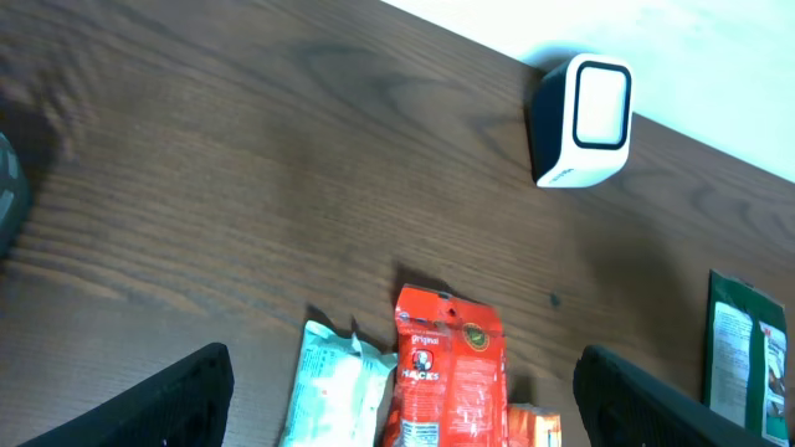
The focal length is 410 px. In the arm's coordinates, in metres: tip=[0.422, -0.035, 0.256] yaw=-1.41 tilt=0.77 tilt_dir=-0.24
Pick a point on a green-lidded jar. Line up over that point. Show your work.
Green-lidded jar: at (15, 190)
Where the gripper would land: (286, 335)
Gap right in the image: about -0.191 m
Gap up in the image: about 0.098 m
Image right, in the arm's axes = (cos(yaw), sin(yaw)) = (cos(-1.41), sin(-1.41)) = (0.160, -0.987)
Image up, in the arm's axes = (-sin(yaw), cos(yaw)) = (0.987, 0.160)
Move = gap right * image right + gap up * image up = -0.191 * (0.160, -0.987) + 0.098 * (0.987, 0.160) = (0.066, 0.204) m
Target = tip + move = (0.422, -0.035) + (0.066, 0.204) = (0.488, 0.169) m
Length of the move = sqrt(0.066^2 + 0.204^2) = 0.214 m
Lined up before the move (within 0.02 m)? 0.214 >= 0.02, so no
